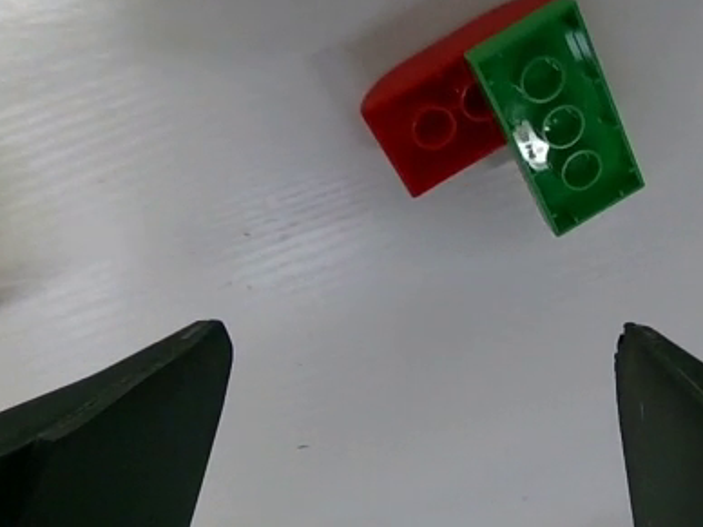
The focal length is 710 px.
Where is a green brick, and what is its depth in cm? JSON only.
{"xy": [540, 75], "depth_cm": 19.8}
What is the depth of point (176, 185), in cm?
21.6
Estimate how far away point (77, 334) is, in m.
0.23
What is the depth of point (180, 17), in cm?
19.3
